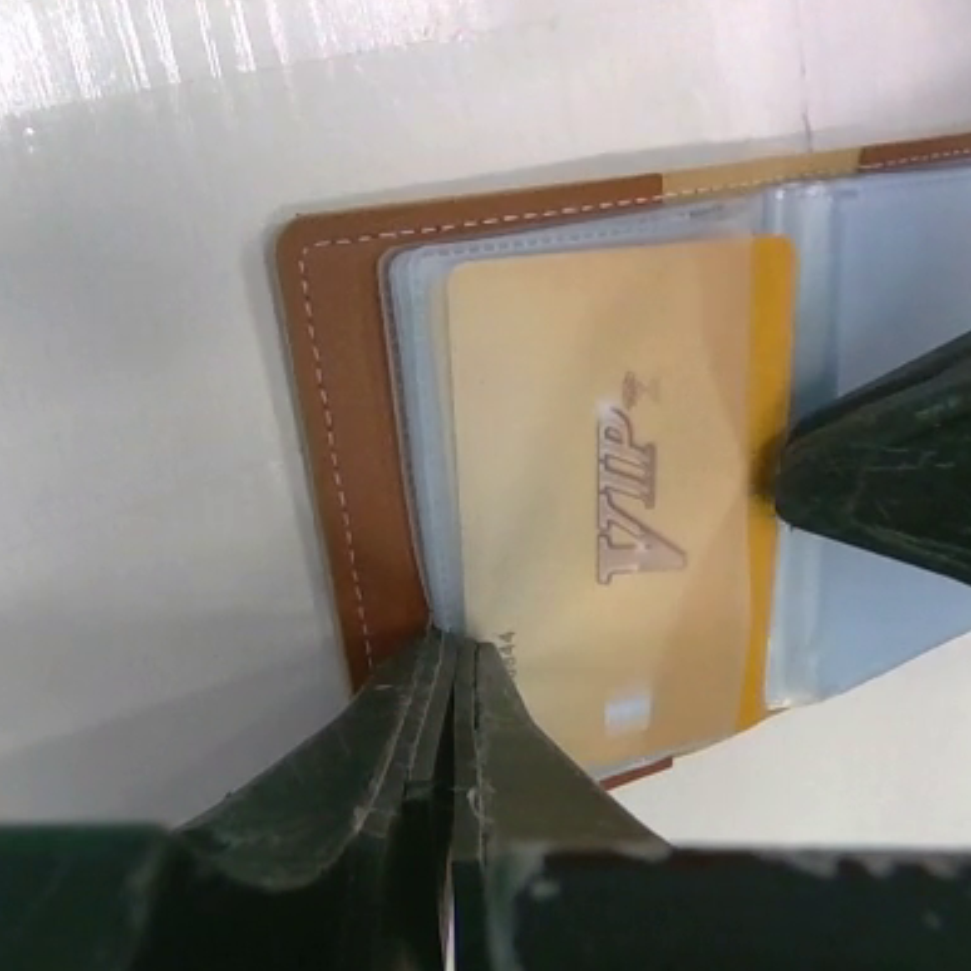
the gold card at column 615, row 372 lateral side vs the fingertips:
right
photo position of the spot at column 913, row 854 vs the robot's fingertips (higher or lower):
lower
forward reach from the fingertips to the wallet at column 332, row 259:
1 inch
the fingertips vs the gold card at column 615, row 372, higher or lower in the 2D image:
lower
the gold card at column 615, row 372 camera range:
6 inches
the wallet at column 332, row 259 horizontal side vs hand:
left
